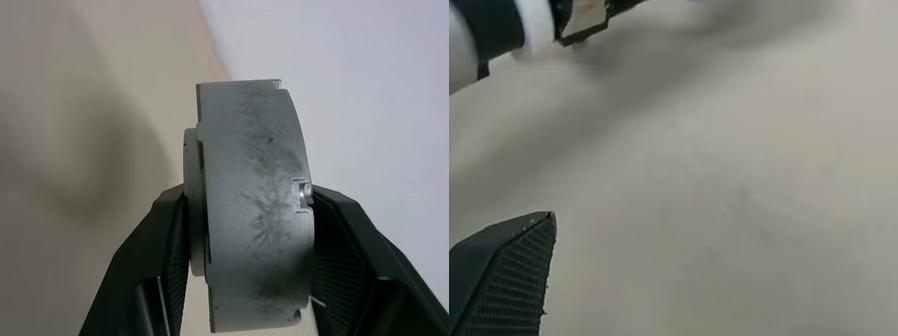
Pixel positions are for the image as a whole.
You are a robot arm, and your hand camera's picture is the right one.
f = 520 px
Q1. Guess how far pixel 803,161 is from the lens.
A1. That's 232 millimetres.

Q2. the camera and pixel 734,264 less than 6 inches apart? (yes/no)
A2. No

